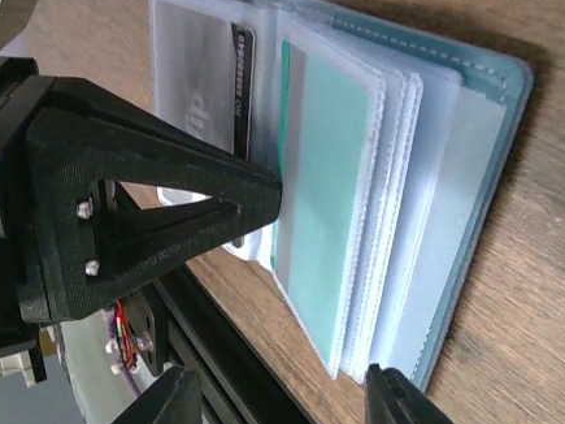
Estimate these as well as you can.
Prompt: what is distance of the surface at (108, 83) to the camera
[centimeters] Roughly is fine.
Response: 33

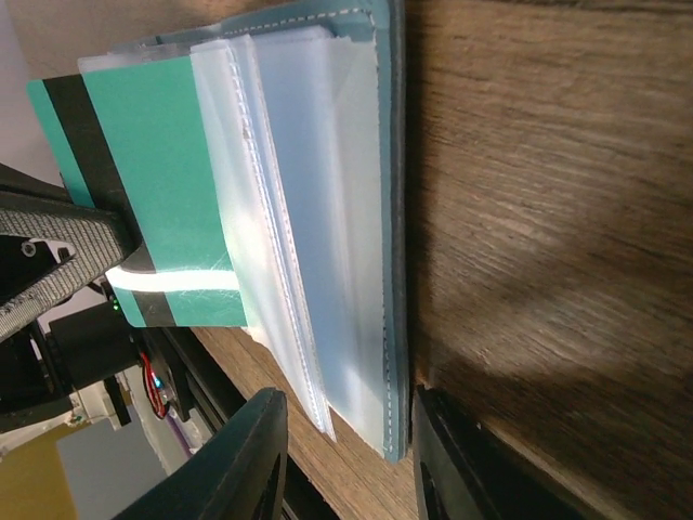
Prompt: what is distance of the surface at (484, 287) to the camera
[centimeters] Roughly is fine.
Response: 7

